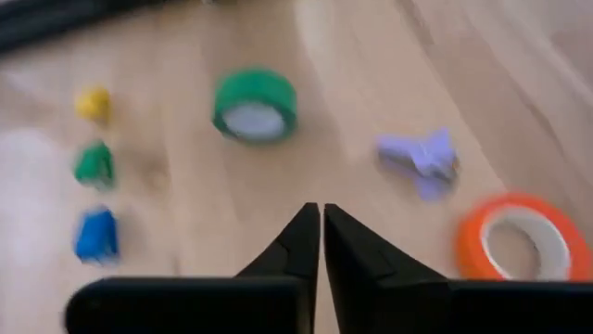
Operator: After a left-right flip of the picture, where would the orange tape roll @ <514, 239> sit relative to the purple staple remover: right or left?
A) right
B) left
Robot: B
Operator: Looking through the camera, which side of the purple staple remover does the orange tape roll @ <514, 239> sit on, left or right?
A) left
B) right
Robot: B
